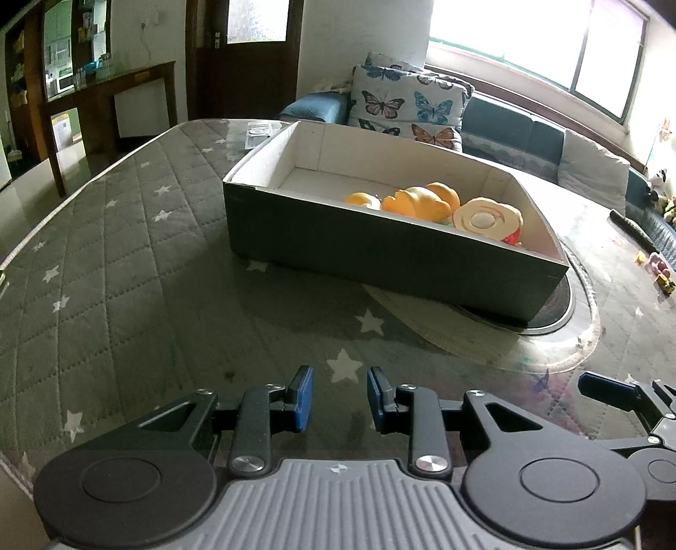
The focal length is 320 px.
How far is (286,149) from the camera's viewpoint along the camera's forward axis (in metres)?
0.315

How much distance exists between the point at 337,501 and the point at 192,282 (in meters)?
0.222

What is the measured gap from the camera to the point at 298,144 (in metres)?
0.345

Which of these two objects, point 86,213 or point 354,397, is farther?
point 86,213

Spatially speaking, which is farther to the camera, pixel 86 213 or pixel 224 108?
pixel 224 108

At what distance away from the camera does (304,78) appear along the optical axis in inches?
63.82

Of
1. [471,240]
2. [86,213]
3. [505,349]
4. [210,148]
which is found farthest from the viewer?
[210,148]

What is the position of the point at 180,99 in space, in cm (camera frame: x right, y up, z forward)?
(-122.3, 147.8, 178.8)

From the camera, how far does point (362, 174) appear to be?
36.4cm

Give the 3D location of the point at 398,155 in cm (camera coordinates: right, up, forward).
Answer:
(6.8, 16.5, 34.0)

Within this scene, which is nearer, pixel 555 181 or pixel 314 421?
pixel 314 421

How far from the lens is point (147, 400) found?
0.520 ft

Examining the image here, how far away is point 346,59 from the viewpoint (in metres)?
1.499

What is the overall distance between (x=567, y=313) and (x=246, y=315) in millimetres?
311

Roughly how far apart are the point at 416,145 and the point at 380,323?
9.00 inches

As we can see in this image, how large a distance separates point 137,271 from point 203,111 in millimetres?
2391

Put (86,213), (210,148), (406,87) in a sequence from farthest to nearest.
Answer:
(406,87), (210,148), (86,213)

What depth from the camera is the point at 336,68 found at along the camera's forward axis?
154.8 cm

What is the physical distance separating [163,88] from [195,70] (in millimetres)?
306

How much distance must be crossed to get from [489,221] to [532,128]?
1839mm

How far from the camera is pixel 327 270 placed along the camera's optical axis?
0.793ft

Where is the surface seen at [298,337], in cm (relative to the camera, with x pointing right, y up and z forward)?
(-2.9, -2.9, 20.9)

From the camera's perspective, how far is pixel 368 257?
0.735ft
